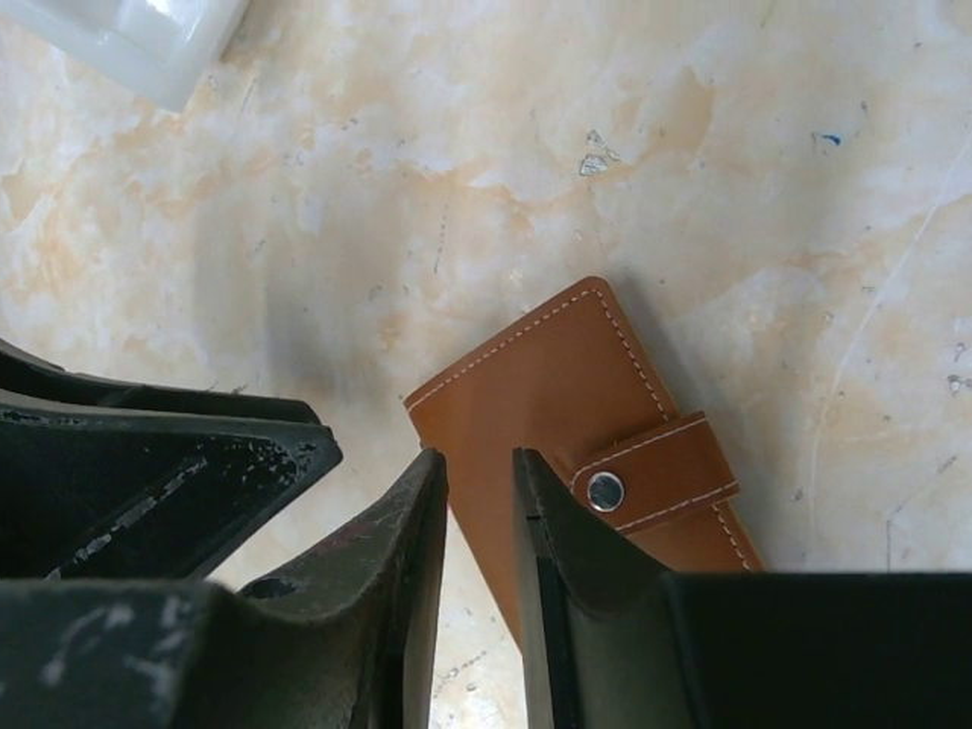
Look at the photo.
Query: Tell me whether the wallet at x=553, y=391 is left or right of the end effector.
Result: right
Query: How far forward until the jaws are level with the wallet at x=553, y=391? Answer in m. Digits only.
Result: 0.030
